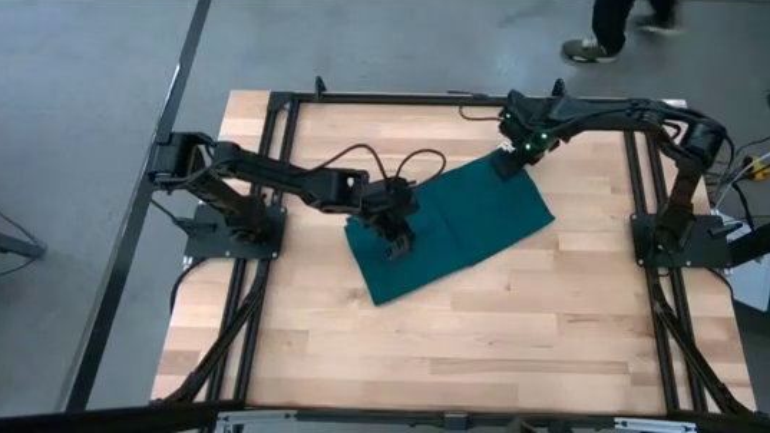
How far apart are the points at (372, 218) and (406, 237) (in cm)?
7.6
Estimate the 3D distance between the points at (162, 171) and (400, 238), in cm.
41.2
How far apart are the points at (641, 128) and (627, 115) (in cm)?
3.2
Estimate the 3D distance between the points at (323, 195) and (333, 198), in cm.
1.8
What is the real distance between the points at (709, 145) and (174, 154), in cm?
81.2
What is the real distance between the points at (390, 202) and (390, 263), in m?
0.142
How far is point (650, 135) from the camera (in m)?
0.747
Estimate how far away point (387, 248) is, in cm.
89.1
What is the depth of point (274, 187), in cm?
75.3
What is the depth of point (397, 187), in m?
0.823
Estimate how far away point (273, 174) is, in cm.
73.3
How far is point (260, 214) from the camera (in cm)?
93.0
